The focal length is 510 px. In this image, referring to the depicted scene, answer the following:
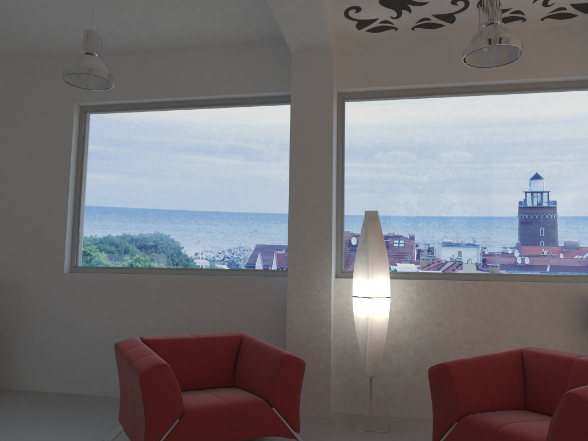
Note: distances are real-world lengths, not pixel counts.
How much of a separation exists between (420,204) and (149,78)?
3032mm

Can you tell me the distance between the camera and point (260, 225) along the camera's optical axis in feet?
16.5

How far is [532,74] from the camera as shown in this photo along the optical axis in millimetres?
4542

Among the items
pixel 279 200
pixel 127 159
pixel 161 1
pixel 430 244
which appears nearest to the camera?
pixel 161 1

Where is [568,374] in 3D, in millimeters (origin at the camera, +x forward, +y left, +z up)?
(3254, -1756, -982)

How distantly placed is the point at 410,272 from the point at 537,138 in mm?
1669

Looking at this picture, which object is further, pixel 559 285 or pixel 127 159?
pixel 127 159

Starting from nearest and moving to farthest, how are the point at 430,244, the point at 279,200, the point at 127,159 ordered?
the point at 430,244
the point at 279,200
the point at 127,159

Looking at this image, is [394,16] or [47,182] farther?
[47,182]

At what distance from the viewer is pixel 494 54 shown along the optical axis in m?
3.55

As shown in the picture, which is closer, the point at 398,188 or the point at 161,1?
the point at 161,1

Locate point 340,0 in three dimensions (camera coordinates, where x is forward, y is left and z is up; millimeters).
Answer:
(4223, -383, 1826)

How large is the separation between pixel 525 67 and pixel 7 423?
17.5 feet

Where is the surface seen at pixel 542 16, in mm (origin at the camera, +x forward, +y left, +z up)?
(4426, -2158, 1774)

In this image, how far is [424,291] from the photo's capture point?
454cm

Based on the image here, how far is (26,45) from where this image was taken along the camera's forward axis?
5.18 meters

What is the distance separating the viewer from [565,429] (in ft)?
8.36

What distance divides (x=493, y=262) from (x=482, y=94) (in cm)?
156

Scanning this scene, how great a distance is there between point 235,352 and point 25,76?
12.9ft

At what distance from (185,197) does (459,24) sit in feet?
10.1

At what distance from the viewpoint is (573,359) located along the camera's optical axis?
3294mm

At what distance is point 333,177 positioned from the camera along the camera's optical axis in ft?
15.2

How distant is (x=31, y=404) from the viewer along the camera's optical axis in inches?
184
